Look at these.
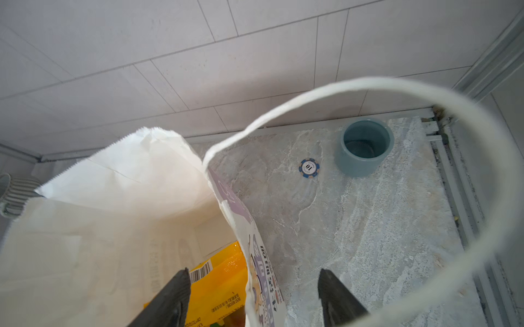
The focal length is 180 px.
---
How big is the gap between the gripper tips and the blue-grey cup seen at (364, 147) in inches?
13.8 inches
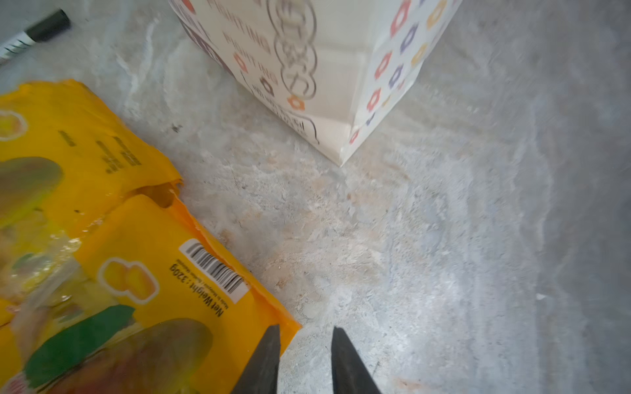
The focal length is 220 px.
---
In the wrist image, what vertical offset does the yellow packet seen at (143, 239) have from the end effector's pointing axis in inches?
0.4 inches up
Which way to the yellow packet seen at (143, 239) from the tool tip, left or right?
Left
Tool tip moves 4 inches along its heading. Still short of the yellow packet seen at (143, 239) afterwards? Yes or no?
No
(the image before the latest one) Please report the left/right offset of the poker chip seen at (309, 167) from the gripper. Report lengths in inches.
4.7 inches to the right
